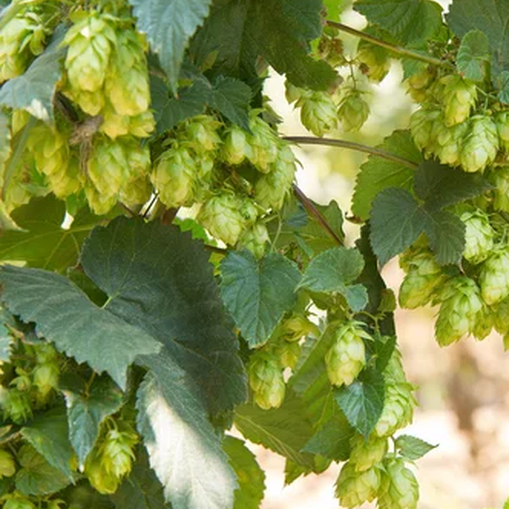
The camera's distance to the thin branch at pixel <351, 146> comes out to 35.6 in.
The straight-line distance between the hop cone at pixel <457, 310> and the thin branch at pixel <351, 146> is 4.7 in.
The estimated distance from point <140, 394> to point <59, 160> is 4.6 in.
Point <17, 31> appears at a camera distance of 29.5 in.
